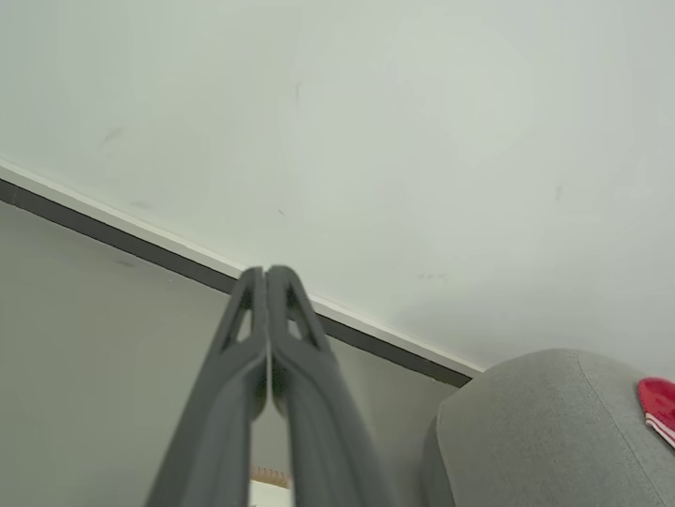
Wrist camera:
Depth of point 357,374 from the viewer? 85.8 cm
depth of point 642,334 97.7 cm
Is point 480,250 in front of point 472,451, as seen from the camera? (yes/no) no
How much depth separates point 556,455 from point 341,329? 32.3 cm
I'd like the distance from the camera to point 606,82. 65.3 cm
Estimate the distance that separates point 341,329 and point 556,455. 41.0 cm
